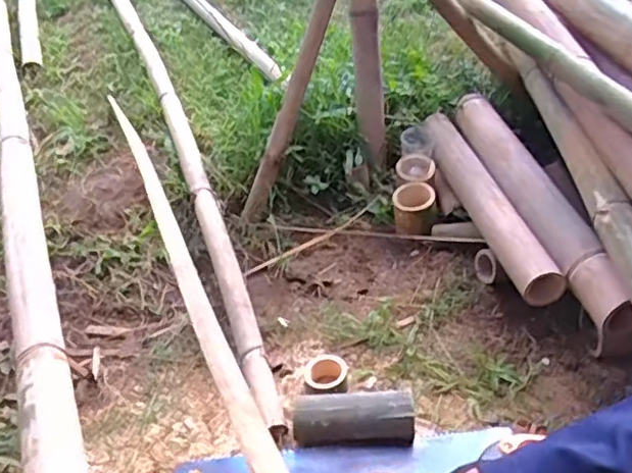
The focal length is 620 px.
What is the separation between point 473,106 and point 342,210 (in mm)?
349

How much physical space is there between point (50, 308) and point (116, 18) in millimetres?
1405

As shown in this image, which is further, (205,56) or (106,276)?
(205,56)

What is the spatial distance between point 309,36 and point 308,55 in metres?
0.034

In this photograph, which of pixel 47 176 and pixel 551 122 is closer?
pixel 551 122

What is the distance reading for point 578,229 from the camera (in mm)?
943

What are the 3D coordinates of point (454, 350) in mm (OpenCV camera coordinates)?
(219, 180, 971)

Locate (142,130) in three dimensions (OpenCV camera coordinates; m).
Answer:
(-0.395, -0.241, 1.442)

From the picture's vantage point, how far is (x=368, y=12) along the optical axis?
1154mm

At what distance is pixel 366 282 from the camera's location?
44.60 inches

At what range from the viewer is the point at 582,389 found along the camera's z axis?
0.898 meters

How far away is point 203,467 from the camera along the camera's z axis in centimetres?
82.1

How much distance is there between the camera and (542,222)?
3.268 feet

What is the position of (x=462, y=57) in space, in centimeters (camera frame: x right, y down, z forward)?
(34.1, -41.8, 143.6)

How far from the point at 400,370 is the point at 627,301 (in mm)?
339

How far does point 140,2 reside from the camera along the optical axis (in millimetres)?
2099

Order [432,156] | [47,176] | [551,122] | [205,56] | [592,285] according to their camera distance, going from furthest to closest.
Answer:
[205,56]
[47,176]
[432,156]
[551,122]
[592,285]

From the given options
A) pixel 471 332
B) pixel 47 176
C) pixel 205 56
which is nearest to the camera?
pixel 471 332

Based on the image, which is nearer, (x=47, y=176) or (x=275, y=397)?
(x=275, y=397)

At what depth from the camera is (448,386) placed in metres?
0.916

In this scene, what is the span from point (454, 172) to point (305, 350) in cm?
45.8

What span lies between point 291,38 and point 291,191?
24.43 inches

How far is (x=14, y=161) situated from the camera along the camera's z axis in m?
1.224
